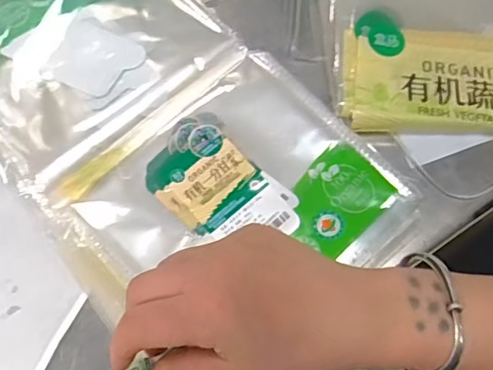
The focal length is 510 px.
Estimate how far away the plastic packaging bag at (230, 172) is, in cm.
40.0
